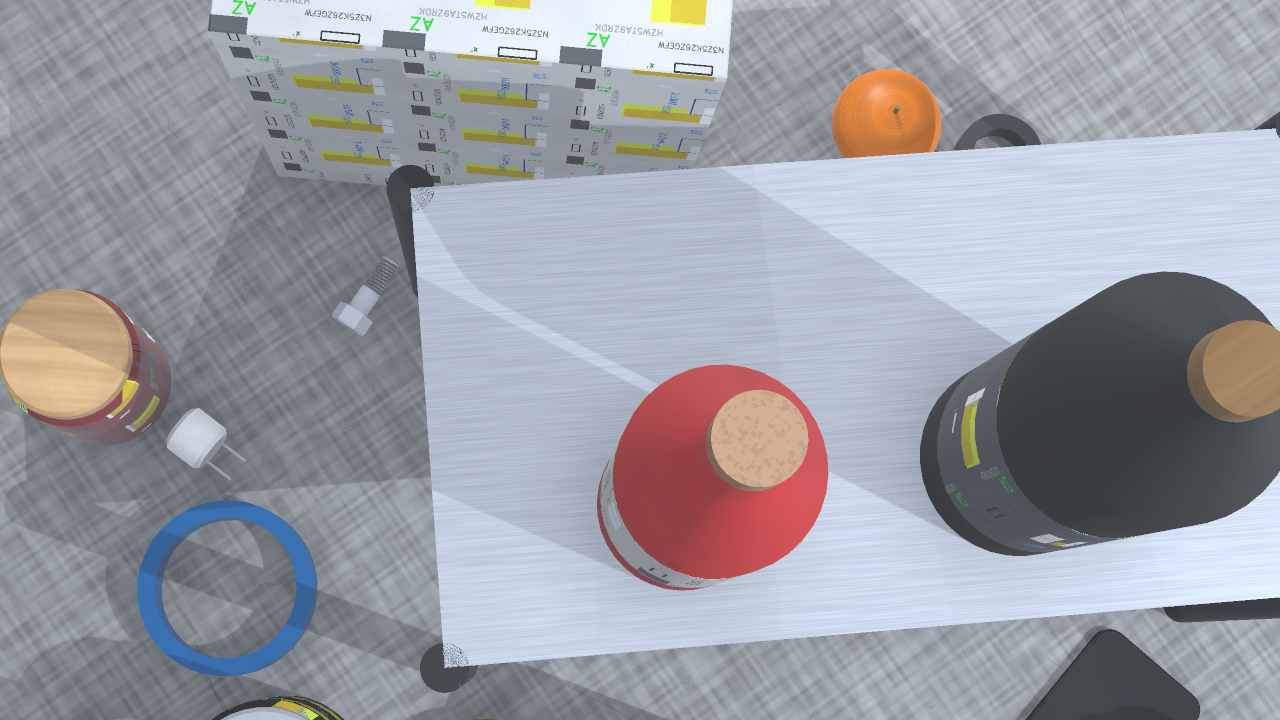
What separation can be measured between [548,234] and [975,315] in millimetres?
196

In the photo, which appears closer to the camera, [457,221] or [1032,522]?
[1032,522]

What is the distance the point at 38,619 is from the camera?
1.19m

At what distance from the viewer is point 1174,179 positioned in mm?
997

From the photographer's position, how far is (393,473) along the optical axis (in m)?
1.21

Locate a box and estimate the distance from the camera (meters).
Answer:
(476,85), 1.000 meters

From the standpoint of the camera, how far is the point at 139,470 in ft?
3.96

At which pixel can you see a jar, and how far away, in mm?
(84, 367), 1084 mm

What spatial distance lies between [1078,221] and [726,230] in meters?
0.16

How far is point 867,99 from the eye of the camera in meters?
1.20

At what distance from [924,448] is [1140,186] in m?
0.16

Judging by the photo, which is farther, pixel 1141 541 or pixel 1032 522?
pixel 1141 541

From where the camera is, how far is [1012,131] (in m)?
1.24

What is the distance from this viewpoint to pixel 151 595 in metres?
1.17

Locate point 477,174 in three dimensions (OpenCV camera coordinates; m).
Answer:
(-0.089, -0.101, 1.188)

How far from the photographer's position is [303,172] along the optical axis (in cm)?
121.7

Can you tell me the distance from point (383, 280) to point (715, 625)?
352mm

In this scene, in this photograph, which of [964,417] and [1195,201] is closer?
[964,417]

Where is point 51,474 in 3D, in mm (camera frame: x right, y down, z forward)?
(-325, 63, 1203)
